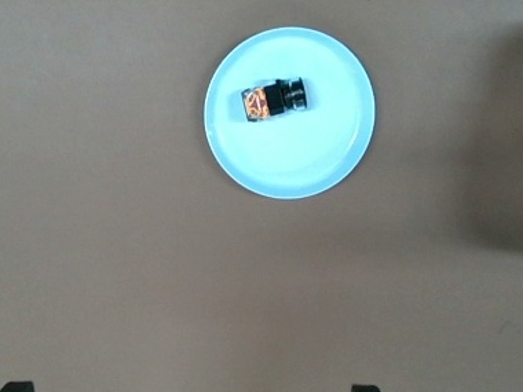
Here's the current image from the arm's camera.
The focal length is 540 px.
Looking through the camera, the light blue plate is about 60.8 cm away.
The physical width of the light blue plate comes out to 18.6 cm.
